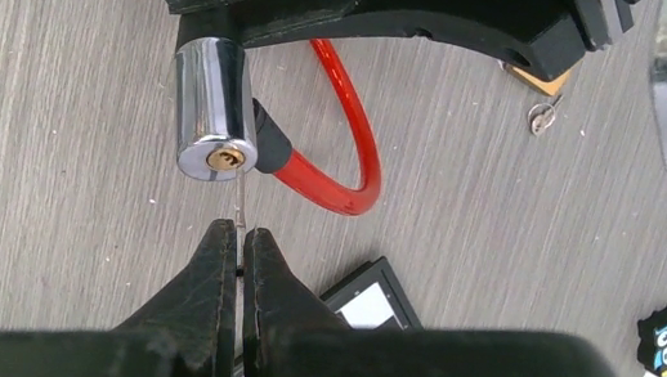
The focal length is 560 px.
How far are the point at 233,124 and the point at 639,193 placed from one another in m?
0.535

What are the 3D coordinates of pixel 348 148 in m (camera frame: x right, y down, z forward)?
(0.010, -0.030, 0.423)

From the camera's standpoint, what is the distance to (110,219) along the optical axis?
0.355m

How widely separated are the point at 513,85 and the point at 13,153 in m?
0.383

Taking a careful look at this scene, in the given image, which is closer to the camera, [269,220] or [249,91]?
[249,91]

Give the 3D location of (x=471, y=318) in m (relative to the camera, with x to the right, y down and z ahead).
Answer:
(0.122, 0.117, 0.529)

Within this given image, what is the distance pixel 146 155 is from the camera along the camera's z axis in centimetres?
35.4

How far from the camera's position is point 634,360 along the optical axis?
2.160 feet

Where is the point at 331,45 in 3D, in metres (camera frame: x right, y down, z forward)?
(-0.002, -0.096, 0.374)

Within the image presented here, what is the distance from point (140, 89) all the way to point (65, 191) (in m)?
0.082

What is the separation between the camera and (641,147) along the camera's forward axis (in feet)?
1.871

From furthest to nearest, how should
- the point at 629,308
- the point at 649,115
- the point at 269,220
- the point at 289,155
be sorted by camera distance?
the point at 629,308 → the point at 649,115 → the point at 269,220 → the point at 289,155

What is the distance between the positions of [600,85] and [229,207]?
1.149ft

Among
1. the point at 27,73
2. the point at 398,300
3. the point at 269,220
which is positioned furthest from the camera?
the point at 398,300

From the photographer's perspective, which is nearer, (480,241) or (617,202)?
(480,241)

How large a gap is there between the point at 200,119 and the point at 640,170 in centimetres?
53.4

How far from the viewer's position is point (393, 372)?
34 millimetres

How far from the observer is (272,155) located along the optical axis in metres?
0.196

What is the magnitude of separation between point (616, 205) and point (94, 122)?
1.598ft

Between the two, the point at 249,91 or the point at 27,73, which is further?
the point at 27,73

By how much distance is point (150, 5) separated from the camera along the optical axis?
33.1cm

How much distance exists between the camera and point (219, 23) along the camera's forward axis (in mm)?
177

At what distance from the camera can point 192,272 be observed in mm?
102
